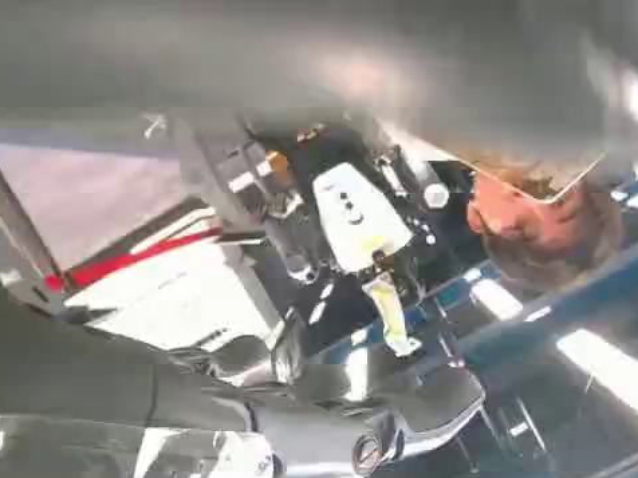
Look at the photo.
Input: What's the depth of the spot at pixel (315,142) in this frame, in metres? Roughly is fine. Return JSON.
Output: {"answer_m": 2.26}
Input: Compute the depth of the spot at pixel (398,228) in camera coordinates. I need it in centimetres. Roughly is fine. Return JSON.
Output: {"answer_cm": 218}
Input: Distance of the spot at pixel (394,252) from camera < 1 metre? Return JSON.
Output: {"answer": false}
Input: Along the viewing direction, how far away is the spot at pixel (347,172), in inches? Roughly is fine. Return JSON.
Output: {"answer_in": 83}
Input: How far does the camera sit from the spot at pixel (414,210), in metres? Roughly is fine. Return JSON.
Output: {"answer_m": 2.30}
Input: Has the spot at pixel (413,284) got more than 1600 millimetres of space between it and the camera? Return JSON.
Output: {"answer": true}
